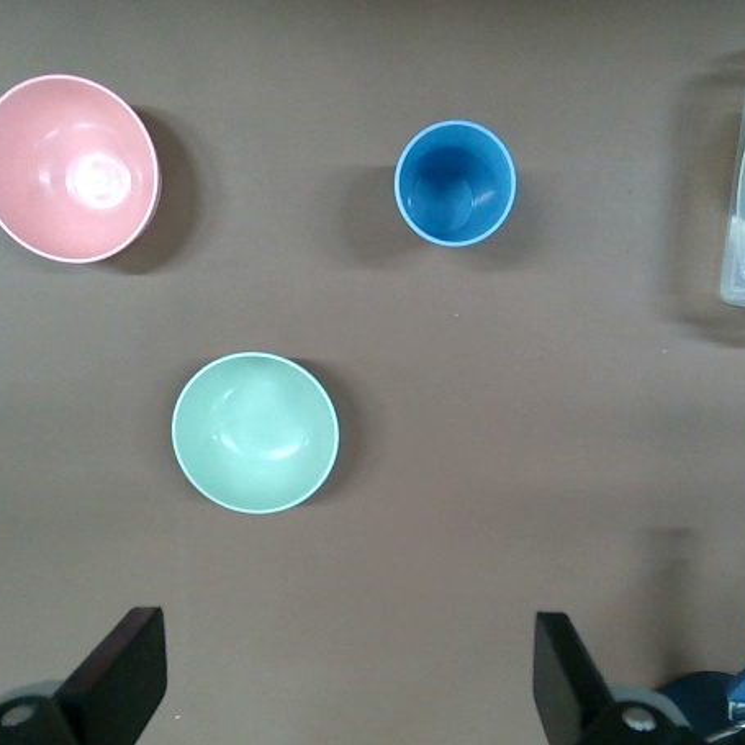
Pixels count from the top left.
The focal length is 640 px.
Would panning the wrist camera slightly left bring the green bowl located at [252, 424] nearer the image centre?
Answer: Yes.
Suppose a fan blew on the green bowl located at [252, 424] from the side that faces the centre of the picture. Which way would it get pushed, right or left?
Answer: Left.
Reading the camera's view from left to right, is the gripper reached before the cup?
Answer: Yes.
